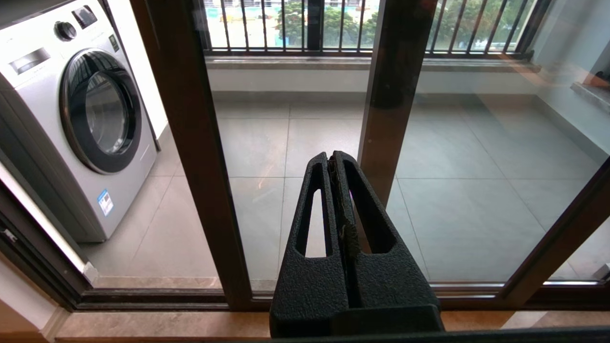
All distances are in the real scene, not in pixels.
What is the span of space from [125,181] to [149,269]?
0.482 metres

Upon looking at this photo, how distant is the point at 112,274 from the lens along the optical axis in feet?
4.337

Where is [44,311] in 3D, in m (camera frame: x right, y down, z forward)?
(-0.891, 0.479, 1.053)

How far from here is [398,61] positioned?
57.1 centimetres

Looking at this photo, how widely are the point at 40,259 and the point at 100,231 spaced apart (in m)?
0.378

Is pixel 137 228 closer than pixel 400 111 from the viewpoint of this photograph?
No

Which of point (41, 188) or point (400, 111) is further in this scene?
point (41, 188)

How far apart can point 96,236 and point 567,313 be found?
194.2cm

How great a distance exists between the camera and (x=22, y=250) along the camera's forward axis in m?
0.946

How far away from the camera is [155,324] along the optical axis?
110.3 centimetres

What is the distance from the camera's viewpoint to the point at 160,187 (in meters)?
1.759

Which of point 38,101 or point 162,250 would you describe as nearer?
point 38,101

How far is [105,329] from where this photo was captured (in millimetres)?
1093

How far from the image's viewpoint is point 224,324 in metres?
1.104

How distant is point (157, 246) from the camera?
4.718 ft

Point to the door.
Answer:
(194, 141)

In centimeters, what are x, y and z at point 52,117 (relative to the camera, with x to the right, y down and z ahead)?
(-88.4, -18.9, 107.7)

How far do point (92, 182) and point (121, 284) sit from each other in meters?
0.440
